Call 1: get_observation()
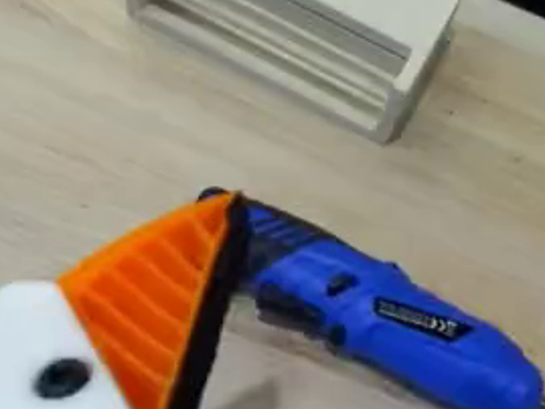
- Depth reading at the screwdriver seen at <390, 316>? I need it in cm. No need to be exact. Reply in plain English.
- The distance between the lens and the screwdriver seen at <390, 316> is 36 centimeters.
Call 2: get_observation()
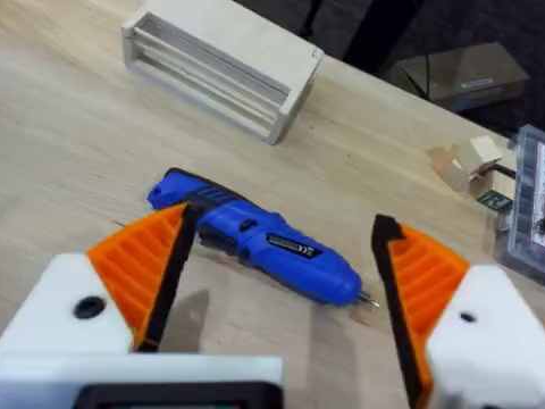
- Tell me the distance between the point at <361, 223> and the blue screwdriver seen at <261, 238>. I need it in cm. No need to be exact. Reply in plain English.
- The estimated distance from the blue screwdriver seen at <261, 238> to the point at <361, 223> is 13 centimeters.
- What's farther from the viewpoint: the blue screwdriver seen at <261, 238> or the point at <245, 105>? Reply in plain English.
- Of the two, the blue screwdriver seen at <261, 238> and the point at <245, 105>, the farther is the point at <245, 105>.
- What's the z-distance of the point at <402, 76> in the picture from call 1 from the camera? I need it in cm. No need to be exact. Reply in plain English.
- The photo places the point at <402, 76> in the picture from call 1 at a depth of 42 centimeters.
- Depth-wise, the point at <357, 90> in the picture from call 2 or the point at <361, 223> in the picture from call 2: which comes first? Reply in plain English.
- Of the point at <361, 223> in the picture from call 2 and the point at <357, 90> in the picture from call 2, the one nearer the lens is the point at <361, 223> in the picture from call 2.
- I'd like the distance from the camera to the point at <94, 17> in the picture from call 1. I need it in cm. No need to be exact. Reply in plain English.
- Looking through the camera, the point at <94, 17> in the picture from call 1 is about 48 centimeters away.
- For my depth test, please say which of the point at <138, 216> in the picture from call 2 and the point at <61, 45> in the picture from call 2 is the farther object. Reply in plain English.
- Between the point at <138, 216> in the picture from call 2 and the point at <61, 45> in the picture from call 2, the object deeper in the scene is the point at <61, 45> in the picture from call 2.
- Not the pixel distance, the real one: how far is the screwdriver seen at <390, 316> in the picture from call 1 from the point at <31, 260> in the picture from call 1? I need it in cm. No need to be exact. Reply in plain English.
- The distance from the screwdriver seen at <390, 316> in the picture from call 1 to the point at <31, 260> in the picture from call 1 is 18 centimeters.
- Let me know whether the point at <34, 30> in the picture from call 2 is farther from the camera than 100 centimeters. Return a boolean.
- false
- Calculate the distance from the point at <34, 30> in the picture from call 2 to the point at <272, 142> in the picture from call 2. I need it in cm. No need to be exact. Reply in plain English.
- The point at <34, 30> in the picture from call 2 and the point at <272, 142> in the picture from call 2 are 28 centimeters apart.
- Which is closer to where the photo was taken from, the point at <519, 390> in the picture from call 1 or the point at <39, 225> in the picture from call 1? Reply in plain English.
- Comparing the point at <519, 390> in the picture from call 1 and the point at <39, 225> in the picture from call 1, the smaller distance from the camera belongs to the point at <519, 390> in the picture from call 1.
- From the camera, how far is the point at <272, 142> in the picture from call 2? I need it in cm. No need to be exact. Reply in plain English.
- The distance from the camera to the point at <272, 142> in the picture from call 2 comes out to 44 centimeters.
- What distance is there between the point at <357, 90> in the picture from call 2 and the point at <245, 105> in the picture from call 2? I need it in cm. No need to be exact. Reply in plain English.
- A string stretched from the point at <357, 90> in the picture from call 2 to the point at <245, 105> in the picture from call 2 would measure 16 centimeters.
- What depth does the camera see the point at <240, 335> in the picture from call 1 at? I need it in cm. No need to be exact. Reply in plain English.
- In camera coordinates, the point at <240, 335> in the picture from call 1 has a depth of 39 centimeters.
